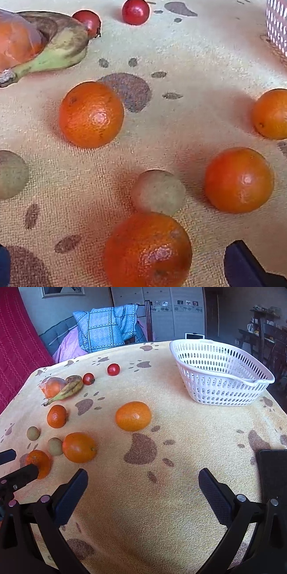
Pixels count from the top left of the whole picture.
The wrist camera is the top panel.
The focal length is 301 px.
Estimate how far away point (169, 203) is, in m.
0.148
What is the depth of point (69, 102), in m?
0.169
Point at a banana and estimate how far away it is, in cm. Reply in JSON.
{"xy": [51, 50], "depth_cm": 19.7}
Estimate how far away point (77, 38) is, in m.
0.206
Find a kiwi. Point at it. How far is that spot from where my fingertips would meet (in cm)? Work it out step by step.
Where the fingertips would meet: pixel (116, 241), depth ~ 13.1 cm
Kiwi: pixel (159, 192), depth ~ 14.7 cm
Forward = object depth - fingertip depth = 14.7 - 13.1 = 1.6 cm
Right of the fingertips ~ 2.1 cm
Down from the fingertips ~ -2.1 cm
Total distance = sqrt(forward**2 + right**2 + down**2) = sqrt(1.6**2 + 2.1**2 + (-2.1)**2) = 3.4 cm
